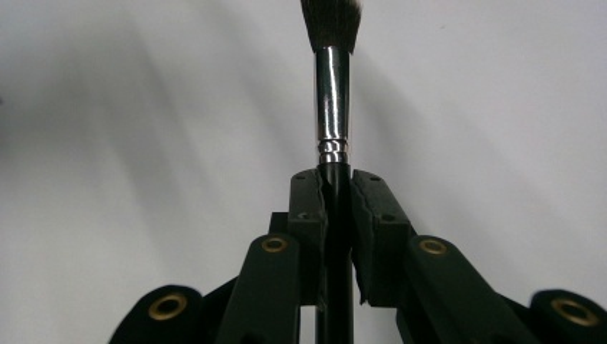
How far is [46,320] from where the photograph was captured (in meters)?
0.16

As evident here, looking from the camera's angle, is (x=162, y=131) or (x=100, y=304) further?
(x=162, y=131)

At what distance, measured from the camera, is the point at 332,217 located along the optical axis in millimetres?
90

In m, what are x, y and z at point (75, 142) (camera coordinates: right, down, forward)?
(-0.150, -0.019, 0.203)

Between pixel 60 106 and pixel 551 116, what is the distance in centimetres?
31.5

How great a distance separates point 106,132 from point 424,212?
0.666 feet

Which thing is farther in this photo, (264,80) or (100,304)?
(264,80)

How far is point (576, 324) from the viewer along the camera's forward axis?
50 mm

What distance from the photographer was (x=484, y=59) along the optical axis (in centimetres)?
19.8

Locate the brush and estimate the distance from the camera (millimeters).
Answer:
[331,101], 96 millimeters

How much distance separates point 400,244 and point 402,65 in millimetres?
164

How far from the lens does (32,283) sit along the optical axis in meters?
0.17

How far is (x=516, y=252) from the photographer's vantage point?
149 mm

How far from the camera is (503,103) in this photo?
0.18m

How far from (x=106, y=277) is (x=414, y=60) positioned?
0.22 metres

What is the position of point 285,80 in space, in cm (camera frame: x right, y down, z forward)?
(-1.2, -6.0, 20.7)

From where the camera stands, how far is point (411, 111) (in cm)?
18.8

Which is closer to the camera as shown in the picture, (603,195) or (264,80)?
(603,195)
